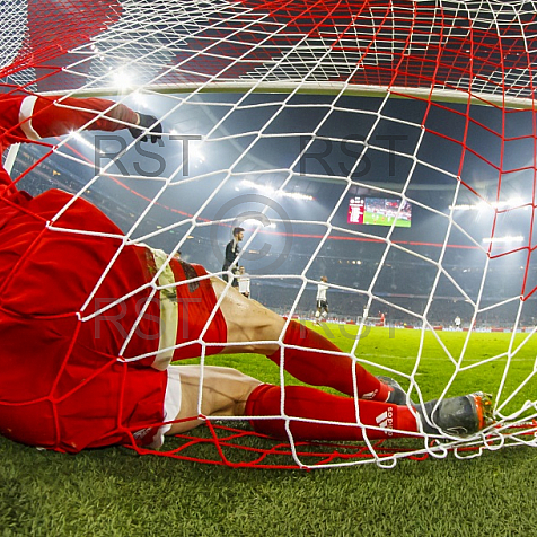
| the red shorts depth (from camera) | 91.8cm |
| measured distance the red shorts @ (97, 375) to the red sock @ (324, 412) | 46.8cm |
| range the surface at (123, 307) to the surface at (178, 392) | 21.0cm |
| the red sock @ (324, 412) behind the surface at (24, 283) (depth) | 16.1cm |
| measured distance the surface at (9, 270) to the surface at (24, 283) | 3.9cm |
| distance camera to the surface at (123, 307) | 95.5cm |
